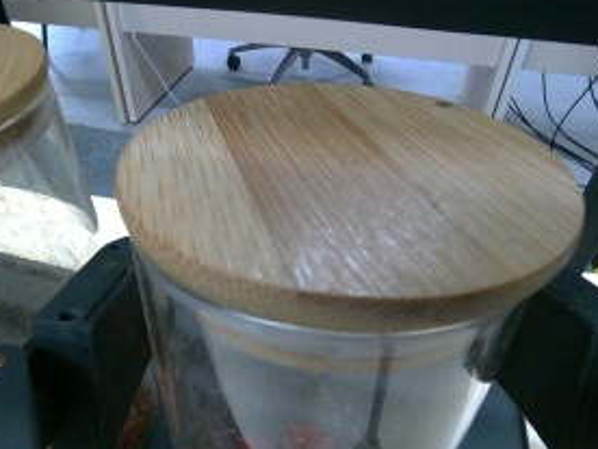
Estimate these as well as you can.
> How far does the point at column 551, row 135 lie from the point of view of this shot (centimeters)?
164.0 cm.
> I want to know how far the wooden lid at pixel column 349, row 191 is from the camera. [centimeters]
5.7 cm.
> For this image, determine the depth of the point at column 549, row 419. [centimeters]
7.6 cm.
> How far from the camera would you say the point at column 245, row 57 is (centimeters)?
211.9 cm.
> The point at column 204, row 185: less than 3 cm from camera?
No.
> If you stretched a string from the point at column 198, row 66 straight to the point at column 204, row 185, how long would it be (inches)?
85.7 in.
